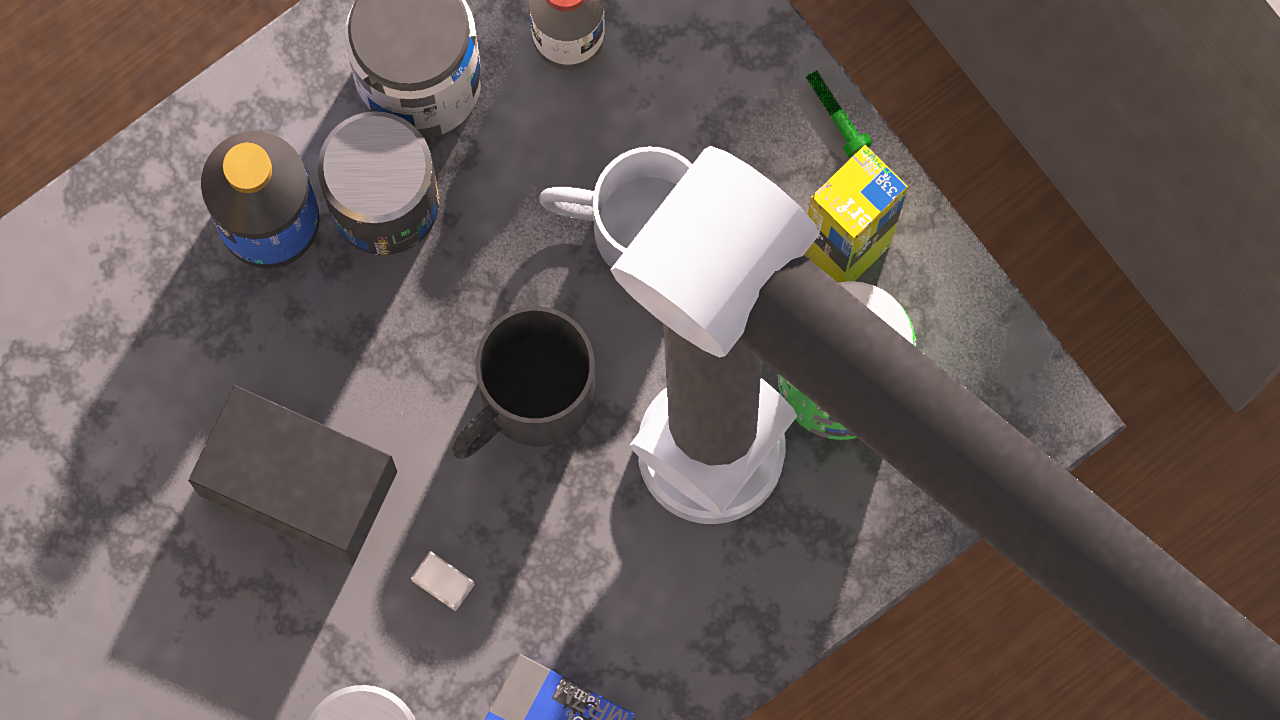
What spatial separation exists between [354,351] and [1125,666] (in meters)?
0.884

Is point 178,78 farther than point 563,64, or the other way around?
point 178,78

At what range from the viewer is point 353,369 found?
8.911 feet

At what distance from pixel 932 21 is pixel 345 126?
0.889 m

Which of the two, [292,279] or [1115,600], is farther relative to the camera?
[292,279]

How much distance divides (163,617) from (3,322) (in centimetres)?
22.7

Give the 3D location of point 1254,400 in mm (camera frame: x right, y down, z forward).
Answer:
(508, 33, 3366)

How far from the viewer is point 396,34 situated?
8.579 ft

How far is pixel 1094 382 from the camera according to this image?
11.052 ft

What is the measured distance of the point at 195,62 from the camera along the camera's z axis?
134.49 inches

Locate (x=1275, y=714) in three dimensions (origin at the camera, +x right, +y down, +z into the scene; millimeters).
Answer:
(338, 189, 2165)

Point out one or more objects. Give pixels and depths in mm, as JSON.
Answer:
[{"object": "jar", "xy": [415, 60], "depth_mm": 2612}, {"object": "can", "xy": [379, 182], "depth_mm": 2626}]

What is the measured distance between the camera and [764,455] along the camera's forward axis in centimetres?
260.9

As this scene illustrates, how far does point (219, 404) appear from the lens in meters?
2.712

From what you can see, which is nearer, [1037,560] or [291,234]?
[1037,560]

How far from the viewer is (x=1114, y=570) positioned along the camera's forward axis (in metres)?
2.136

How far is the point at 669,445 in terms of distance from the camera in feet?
8.467

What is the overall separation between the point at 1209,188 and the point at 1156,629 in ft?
2.926
